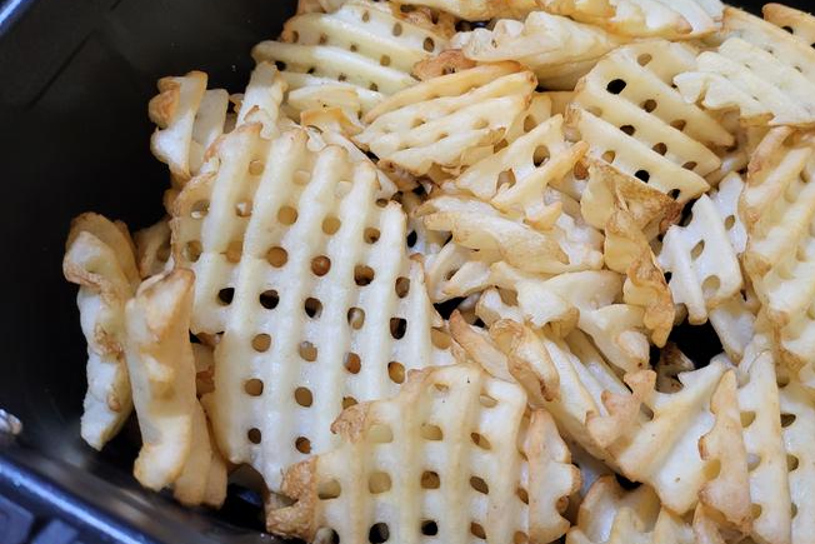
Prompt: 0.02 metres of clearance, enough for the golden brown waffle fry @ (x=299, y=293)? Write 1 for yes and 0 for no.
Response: 0

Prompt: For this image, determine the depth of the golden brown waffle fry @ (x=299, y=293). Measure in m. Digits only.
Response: 0.234

